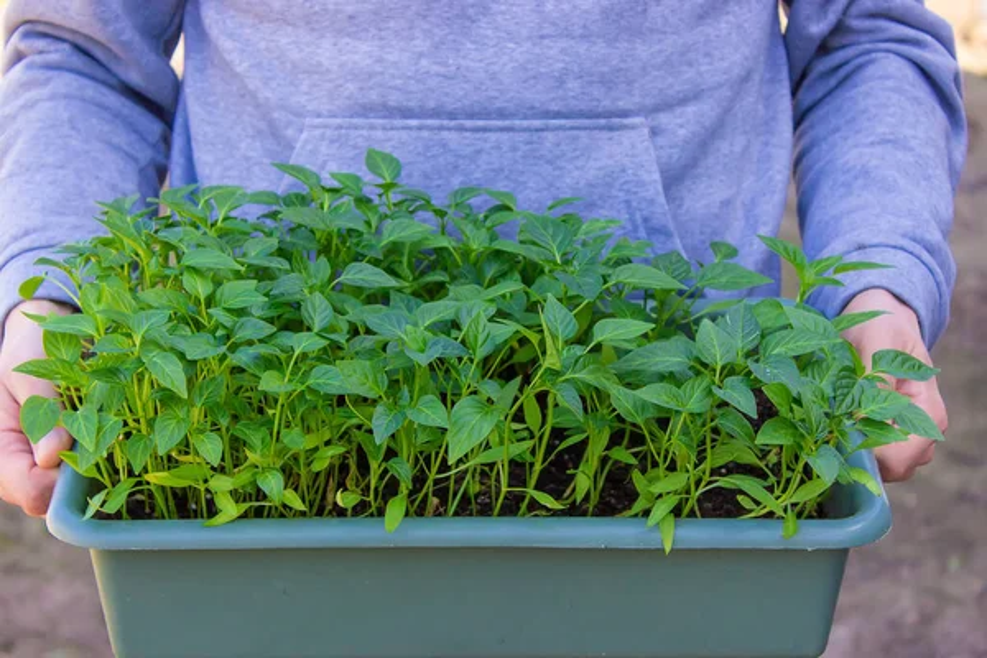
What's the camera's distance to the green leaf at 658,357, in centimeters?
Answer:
Roughly 101.3 centimeters.
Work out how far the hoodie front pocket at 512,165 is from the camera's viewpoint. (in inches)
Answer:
Estimated at 50.8 inches.
